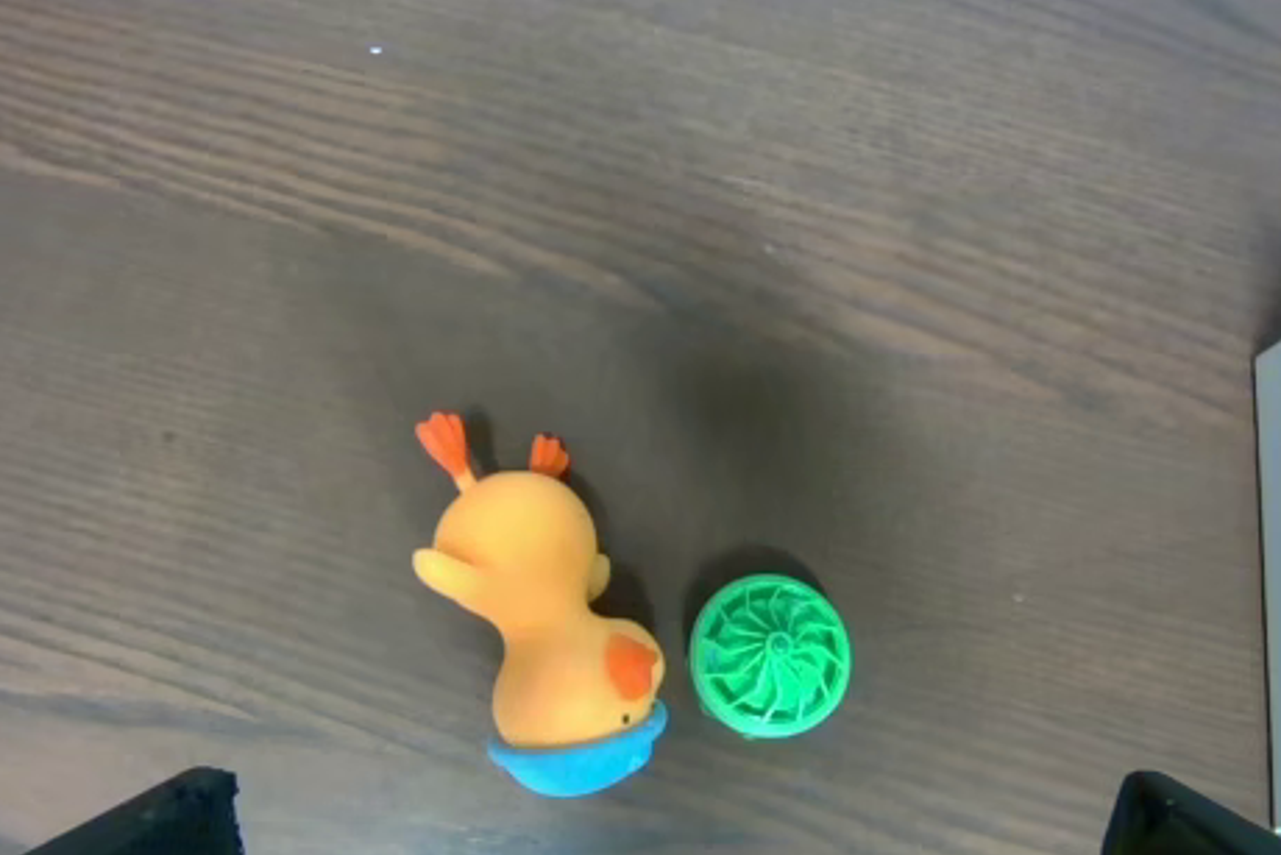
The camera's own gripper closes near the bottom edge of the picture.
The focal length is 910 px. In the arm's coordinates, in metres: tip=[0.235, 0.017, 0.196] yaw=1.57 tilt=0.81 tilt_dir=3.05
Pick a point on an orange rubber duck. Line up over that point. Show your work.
Orange rubber duck: pixel (547, 594)
Spot straight below the gripper: (596, 825)
Error right in the image ≈ -0.018 m
Error up in the image ≈ 0.064 m
Image right, in the arm's axes = (cos(yaw), sin(yaw)) = (cos(1.57), sin(1.57)) = (0.001, 1.000)
Image up, in the arm's axes = (-sin(yaw), cos(yaw)) = (-1.000, 0.001)
Move = error right * image right + error up * image up = -0.018 * (0.001, 1.000) + 0.064 * (-1.000, 0.001) = (-0.064, -0.018) m
New position = tip + move = (0.235, 0.017) + (-0.064, -0.018) = (0.171, -0.001) m
Distance to move = sqrt((-0.064)^2 + (-0.018)^2) = 0.066 m
Lined up to begin with (within 0.02 m)? 0.066 >= 0.02, so no
